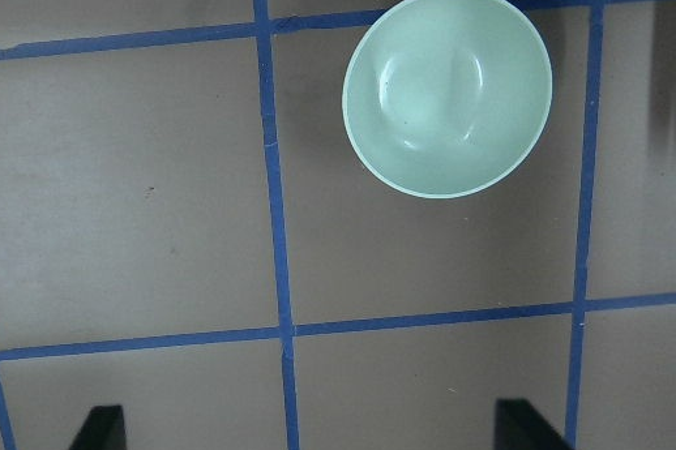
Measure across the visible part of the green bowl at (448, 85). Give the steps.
Actual size ~ 13.4 cm
Edge pixels: (371, 170), (525, 16)
Size in pixels = sqrt((525 - 371)**2 + (170 - 16)**2) = 218 px
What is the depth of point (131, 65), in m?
0.435
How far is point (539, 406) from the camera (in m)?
0.514
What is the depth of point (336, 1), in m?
0.426
